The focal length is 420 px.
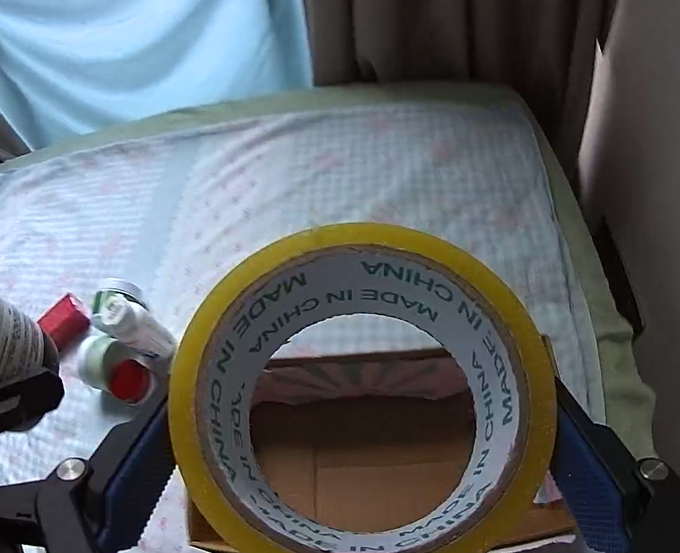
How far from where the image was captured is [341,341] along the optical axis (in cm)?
46.4

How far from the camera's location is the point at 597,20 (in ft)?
1.68

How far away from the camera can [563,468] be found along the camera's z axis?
8.6 cm

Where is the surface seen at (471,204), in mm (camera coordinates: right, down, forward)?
(175, -95, 534)

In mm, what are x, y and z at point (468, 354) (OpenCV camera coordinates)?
(37, 22, 115)

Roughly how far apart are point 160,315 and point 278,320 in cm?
46.8

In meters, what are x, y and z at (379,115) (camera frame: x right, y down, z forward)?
(0.065, -0.268, 0.661)

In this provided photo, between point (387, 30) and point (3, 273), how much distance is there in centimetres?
87.8

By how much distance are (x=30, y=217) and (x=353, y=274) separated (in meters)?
0.90

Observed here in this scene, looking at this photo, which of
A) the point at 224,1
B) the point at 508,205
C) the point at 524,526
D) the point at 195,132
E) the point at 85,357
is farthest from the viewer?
the point at 224,1

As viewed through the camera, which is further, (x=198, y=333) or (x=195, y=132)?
(x=195, y=132)

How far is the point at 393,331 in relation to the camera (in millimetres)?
458

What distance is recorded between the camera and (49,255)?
631mm

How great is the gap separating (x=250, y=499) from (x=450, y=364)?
0.28 m

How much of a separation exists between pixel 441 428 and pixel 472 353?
30.9 centimetres

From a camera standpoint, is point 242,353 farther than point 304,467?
No

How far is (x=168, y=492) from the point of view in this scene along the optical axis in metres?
0.40

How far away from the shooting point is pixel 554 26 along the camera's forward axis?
580mm

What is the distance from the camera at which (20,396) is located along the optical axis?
116 mm

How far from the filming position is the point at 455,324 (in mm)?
114

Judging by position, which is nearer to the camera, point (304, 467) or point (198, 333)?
point (198, 333)

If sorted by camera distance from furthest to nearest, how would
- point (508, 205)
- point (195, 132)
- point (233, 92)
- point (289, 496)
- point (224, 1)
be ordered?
point (233, 92)
point (224, 1)
point (195, 132)
point (508, 205)
point (289, 496)

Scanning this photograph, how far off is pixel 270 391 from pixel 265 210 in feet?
0.94
